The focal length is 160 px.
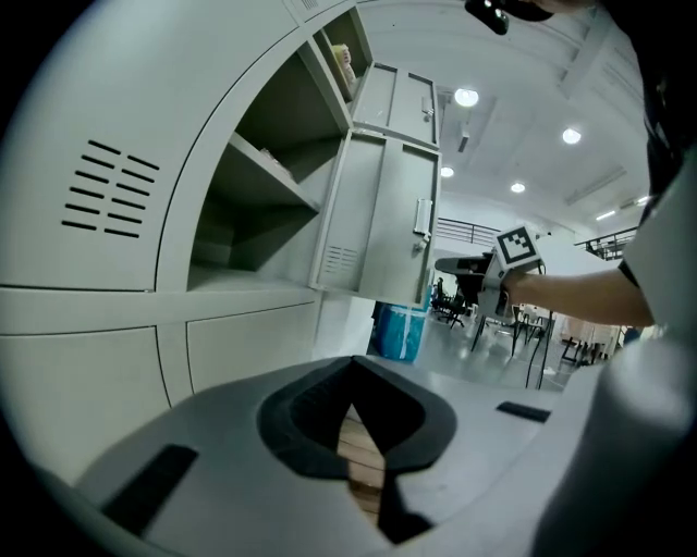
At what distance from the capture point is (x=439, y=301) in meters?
4.290

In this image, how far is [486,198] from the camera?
16.738 ft

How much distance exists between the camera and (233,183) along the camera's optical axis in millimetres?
286

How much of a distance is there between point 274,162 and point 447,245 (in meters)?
6.753

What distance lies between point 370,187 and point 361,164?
0.227 feet

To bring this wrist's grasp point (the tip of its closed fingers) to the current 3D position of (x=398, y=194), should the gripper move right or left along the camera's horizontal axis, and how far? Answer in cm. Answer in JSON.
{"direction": "right", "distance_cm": 10.9}

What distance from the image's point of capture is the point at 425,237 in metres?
0.360

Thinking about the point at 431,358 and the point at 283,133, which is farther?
the point at 431,358

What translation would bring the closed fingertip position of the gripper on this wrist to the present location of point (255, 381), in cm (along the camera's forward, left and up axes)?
(-4.4, 5.4, 0.3)

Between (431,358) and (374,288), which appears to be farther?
(431,358)

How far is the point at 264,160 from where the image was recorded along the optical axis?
21.7 cm

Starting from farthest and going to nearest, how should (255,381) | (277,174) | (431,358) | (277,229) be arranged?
(431,358) → (277,229) → (277,174) → (255,381)

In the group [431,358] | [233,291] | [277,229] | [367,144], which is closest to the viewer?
[233,291]

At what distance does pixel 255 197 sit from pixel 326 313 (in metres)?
0.364

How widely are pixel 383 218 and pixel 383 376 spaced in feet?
1.145

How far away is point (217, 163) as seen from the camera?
0.116 metres

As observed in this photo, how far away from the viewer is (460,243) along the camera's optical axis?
5.522 m

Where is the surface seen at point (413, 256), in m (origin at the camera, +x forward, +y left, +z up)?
(0.367, -0.150, 0.051)

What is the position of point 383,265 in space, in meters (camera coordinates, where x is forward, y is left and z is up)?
(0.366, -0.079, 0.027)

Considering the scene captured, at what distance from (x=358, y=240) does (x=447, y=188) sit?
716.4cm

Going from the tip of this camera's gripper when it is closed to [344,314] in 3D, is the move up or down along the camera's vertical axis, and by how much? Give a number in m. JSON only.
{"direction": "down", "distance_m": 0.046}

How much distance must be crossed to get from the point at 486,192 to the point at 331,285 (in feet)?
24.801

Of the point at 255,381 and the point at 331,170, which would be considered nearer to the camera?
the point at 255,381

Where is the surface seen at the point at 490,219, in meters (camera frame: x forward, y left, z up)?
(4.978, -5.451, 2.270)

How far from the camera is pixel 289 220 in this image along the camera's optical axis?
0.432 metres

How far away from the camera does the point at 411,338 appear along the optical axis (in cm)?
140.5

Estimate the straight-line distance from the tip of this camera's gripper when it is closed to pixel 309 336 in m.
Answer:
0.297
